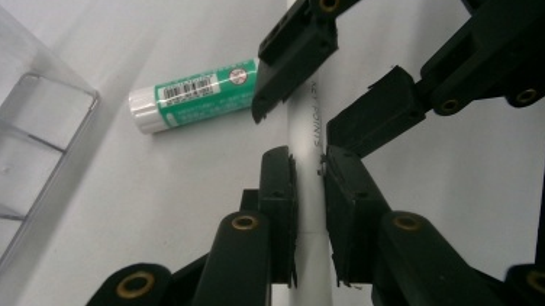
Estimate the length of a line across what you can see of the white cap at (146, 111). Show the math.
Actual span ≈ 2.4 cm
Endpoints: (138, 90), (155, 132)
Span in the image = sqrt((155 - 138)^2 + (132 - 90)^2) = 45 px
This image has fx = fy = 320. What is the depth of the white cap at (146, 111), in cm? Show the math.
Depth = focal length * actual span / span in the image = 320 * 2.4 / 45 = 17.1 cm
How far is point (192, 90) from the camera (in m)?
0.167
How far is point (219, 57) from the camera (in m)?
0.203
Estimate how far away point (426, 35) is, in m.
0.201
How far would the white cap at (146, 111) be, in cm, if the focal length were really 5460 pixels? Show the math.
Depth = focal length * actual span / span in the image = 5460 * 2.4 / 45 = 291.2 cm
